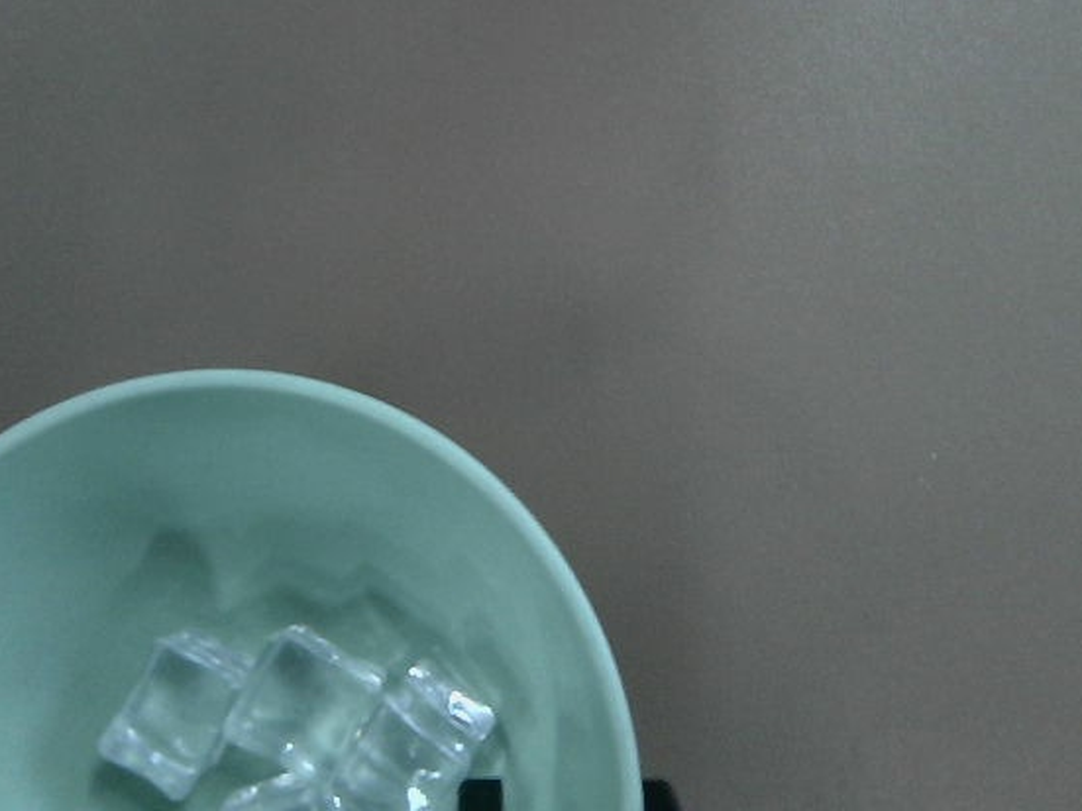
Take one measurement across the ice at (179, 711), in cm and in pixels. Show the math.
True size ≈ 2.1 cm
Opposite edges: (135, 685), (223, 737)
Size in pixels = √((223 − 135)² + (737 − 685)²) = 102 px
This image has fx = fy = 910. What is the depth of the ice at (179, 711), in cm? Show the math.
Depth = focal length × true size / size in pixels = 910 × 2.1 / 102 = 18.7 cm
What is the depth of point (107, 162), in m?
0.211
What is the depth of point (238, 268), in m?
0.205
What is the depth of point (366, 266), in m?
0.204
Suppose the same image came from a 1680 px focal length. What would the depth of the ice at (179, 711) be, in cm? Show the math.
Depth = focal length × true size / size in pixels = 1680 × 2.1 / 102 = 34.6 cm
